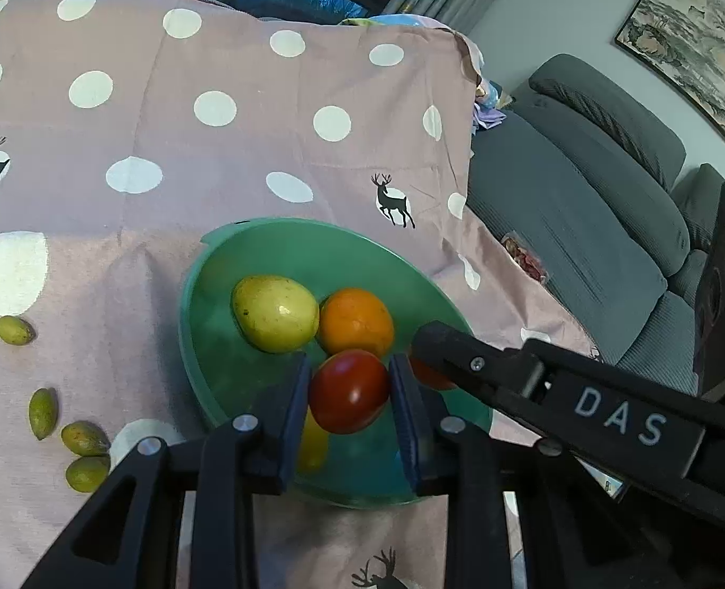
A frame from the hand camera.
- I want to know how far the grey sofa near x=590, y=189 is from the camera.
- approx. 0.627 m
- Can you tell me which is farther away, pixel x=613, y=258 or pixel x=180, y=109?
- pixel x=613, y=258
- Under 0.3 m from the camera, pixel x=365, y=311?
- yes
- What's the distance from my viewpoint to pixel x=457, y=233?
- approx. 0.595 m
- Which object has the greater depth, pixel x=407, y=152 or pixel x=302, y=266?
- pixel x=407, y=152
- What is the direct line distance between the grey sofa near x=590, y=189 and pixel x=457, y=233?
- approx. 0.411 m
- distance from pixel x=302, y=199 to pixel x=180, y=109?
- approx. 0.225 m
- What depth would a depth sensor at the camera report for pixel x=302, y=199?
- approx. 0.389 m
